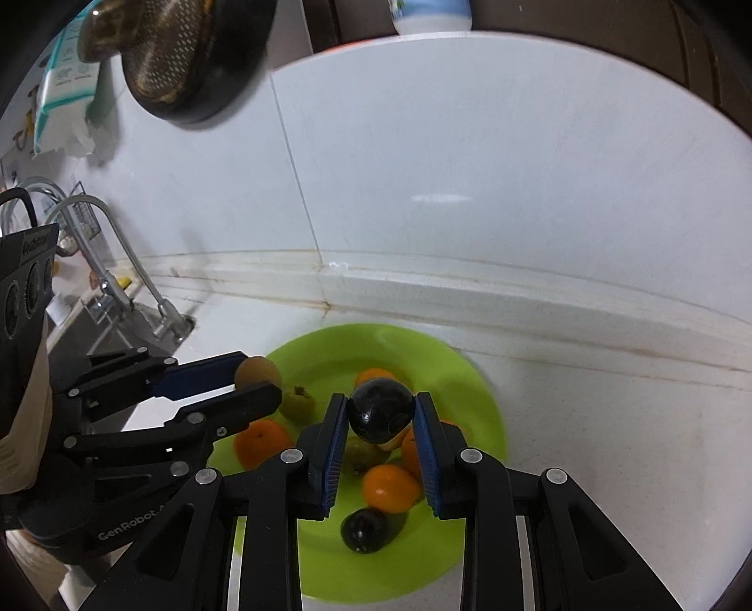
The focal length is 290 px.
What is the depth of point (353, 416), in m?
0.114
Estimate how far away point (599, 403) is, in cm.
18.2
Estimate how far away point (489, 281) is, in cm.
23.6
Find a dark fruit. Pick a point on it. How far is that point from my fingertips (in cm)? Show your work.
Where the fingertips would meet: at (382, 403), depth ≈ 12.9 cm
Dark fruit: at (382, 406), depth ≈ 11.0 cm
Forward = object depth − fingertip depth = 11.0 − 12.9 = -1.9 cm
Right of the fingertips ≈ 0.0 cm
Down from the fingertips ≈ -0.4 cm
Total distance = √(forward² + right² + down²) = √((-1.9)² + 0.0² + (-0.4)²) = 1.9 cm
